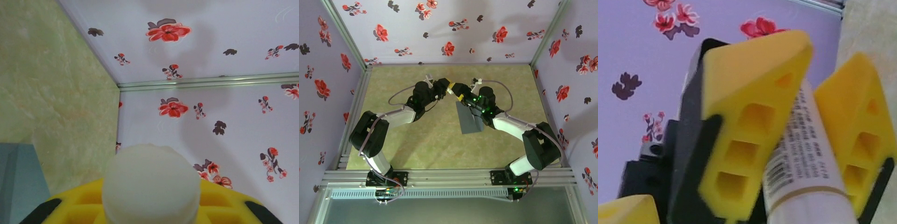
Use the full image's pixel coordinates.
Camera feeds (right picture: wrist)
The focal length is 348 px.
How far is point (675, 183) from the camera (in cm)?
10.7
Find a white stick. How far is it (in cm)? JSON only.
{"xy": [808, 188], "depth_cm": 9.6}
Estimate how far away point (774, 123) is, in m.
0.107
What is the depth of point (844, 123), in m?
0.120
